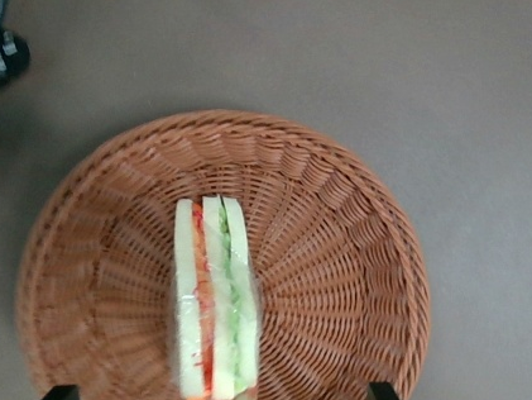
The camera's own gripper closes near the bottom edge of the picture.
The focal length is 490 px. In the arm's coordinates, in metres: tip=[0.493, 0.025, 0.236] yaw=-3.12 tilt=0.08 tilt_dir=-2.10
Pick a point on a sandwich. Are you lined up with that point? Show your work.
Sandwich: pixel (215, 304)
Spot straight below the gripper: (261, 268)
Gap right in the image ≈ -0.028 m
Gap up in the image ≈ -0.008 m
Image right, in the arm's axes = (cos(yaw), sin(yaw)) = (cos(-3.12), sin(-3.12)) = (-1.000, -0.022)
Image up, in the arm's axes = (-sin(yaw), cos(yaw)) = (0.022, -1.000)
Move = gap right × image right + gap up × image up = -0.028 × (-1.000, -0.022) + (-0.008) × (0.022, -1.000) = (0.028, 0.009) m
Goal = tip + move = (0.493, 0.025) + (0.028, 0.009) = (0.521, 0.034) m
Length of the move = √(0.028² + 0.009²) = 0.029 m
Lined up (within 0.02 m)? 0.029 ≥ 0.02, so no
